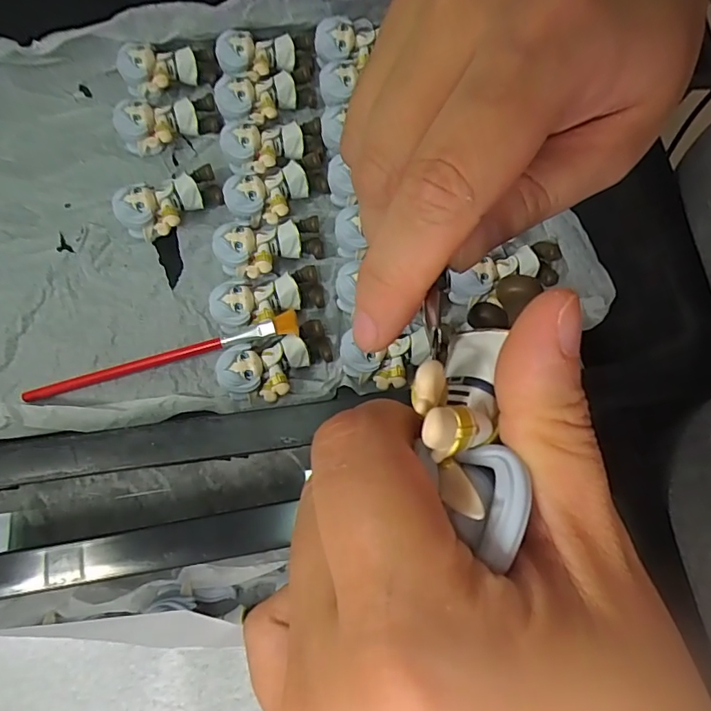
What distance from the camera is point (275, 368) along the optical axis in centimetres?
26.7

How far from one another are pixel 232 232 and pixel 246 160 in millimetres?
57

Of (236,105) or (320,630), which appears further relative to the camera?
(236,105)

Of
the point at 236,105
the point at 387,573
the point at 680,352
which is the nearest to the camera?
the point at 387,573

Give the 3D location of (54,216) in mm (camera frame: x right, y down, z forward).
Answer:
(-196, -91, 321)

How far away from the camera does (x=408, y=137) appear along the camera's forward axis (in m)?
0.104

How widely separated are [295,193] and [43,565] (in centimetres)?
23.3

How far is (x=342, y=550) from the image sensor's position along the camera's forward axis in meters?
0.076

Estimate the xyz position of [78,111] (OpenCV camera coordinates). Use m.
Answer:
(-0.194, -0.171, 0.344)

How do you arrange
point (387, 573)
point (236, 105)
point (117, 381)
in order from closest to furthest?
1. point (387, 573)
2. point (117, 381)
3. point (236, 105)

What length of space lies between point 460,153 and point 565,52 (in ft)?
0.081

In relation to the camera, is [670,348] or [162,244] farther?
[162,244]

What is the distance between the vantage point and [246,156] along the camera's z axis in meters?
0.309

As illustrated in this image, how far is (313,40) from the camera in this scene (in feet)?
1.118

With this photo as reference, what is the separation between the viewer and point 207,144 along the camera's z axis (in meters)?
0.331

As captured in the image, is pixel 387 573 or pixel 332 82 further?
pixel 332 82

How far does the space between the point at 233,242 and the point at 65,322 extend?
0.382ft

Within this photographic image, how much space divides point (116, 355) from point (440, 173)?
0.259 m

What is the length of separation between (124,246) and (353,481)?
290mm

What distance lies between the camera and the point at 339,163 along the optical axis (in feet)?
0.970

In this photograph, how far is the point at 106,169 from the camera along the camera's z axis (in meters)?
0.328

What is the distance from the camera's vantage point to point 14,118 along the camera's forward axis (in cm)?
34.0

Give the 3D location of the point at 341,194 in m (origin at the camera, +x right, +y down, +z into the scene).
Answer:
(-0.009, -0.101, 0.307)
